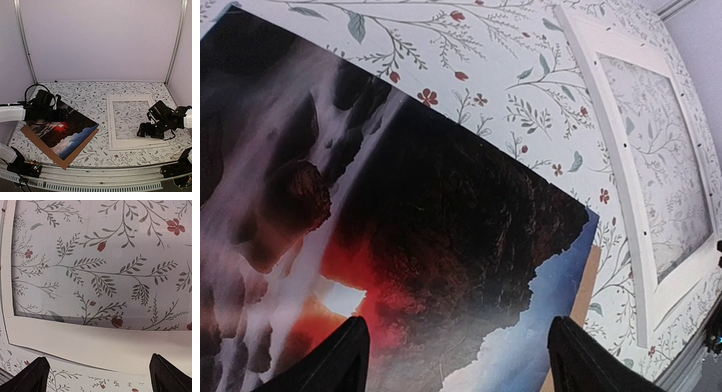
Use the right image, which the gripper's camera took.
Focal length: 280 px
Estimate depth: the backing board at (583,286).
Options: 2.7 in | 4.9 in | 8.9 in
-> 8.9 in
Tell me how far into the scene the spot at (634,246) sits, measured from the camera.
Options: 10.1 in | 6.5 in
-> 10.1 in
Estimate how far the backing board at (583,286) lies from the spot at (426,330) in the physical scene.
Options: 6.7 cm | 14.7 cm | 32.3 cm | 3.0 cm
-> 14.7 cm
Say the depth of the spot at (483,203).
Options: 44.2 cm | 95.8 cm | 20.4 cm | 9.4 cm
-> 20.4 cm
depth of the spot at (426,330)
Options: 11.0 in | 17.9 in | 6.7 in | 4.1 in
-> 6.7 in
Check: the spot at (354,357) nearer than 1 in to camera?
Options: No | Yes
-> No
